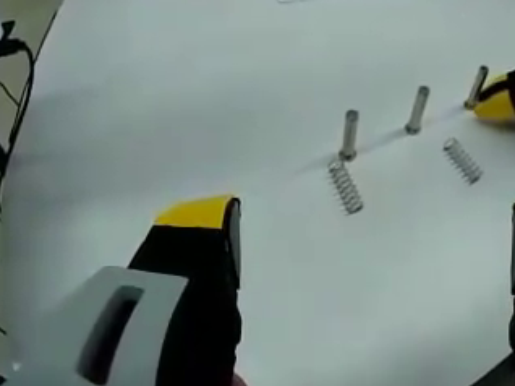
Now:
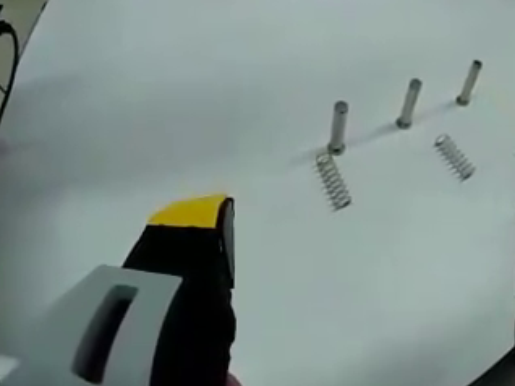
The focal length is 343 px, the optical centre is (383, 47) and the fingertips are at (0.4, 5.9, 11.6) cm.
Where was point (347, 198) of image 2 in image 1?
[359, 204]
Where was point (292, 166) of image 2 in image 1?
[304, 173]
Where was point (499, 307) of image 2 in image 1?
[500, 308]
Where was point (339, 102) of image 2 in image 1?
[350, 111]
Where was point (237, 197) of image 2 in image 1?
[243, 198]
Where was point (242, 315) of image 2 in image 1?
[249, 317]
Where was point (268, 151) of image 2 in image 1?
[279, 159]
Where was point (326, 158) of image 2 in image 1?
[338, 164]
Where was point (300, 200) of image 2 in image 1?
[312, 206]
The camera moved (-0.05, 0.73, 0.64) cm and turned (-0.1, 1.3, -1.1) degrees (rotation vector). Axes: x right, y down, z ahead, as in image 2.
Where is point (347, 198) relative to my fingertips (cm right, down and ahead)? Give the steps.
In image 1: (359, 204)
Lens distortion: too large to triangulate
Depth by eye ≈ 27.1 cm
Right of the camera ≈ -3.1 cm
Down from the camera ≈ 12.8 cm
From the fingertips = (right, down, depth) - fingertips = (-3.1, 12.8, 27.1) - (0.4, 5.9, 11.6) = (-3.5, 6.9, 15.5) cm
If I closed now, would that point be between the fingertips? no
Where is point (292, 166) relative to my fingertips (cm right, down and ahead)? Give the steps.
In image 1: (304, 173)
Lens distortion: too large to triangulate
Depth by eye ≈ 28.9 cm
Right of the camera ≈ -8.2 cm
Down from the camera ≈ 10.7 cm
From the fingertips = (right, down, depth) - fingertips = (-8.2, 10.7, 28.9) - (0.4, 5.9, 11.6) = (-8.6, 4.8, 17.3) cm
If I closed now, would that point be between the fingertips? no
